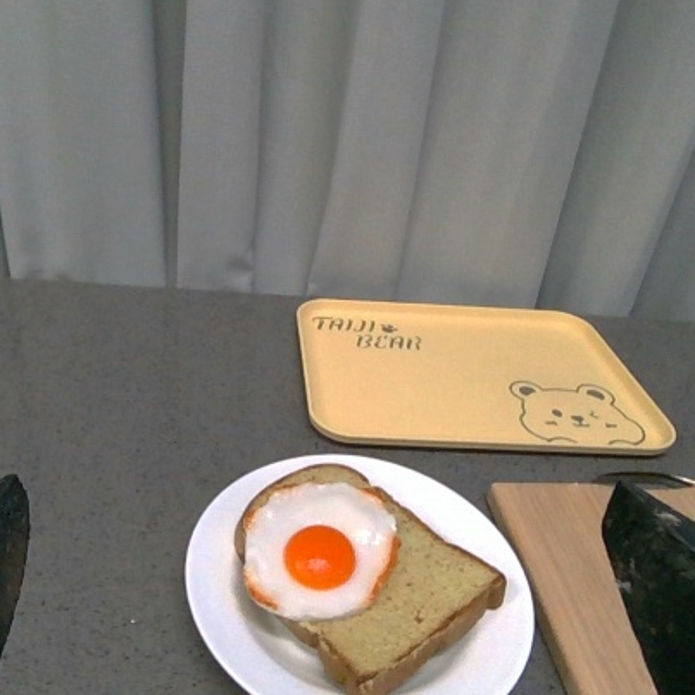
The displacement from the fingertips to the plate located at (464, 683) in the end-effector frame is 4.1 in to the right, 9.8 in down and 5.9 in forward.
